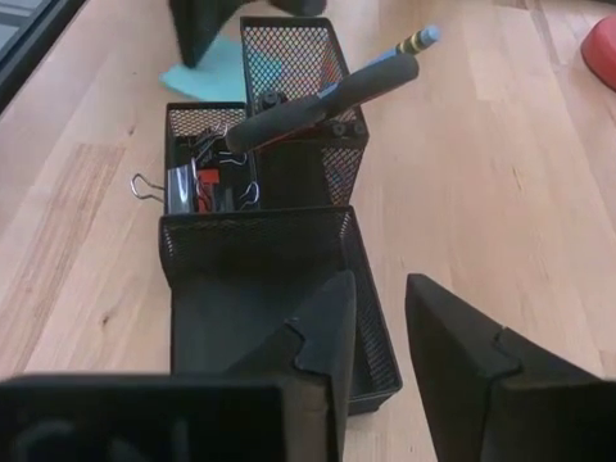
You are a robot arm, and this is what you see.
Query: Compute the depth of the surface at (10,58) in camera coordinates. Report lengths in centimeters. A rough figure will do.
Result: 35cm
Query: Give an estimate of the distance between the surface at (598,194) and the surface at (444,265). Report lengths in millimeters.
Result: 166mm
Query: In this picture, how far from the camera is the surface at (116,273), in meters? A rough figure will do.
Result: 0.26m
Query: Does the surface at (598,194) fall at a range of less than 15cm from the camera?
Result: no
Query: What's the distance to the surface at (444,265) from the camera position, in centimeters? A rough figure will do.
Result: 28cm
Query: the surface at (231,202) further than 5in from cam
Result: yes
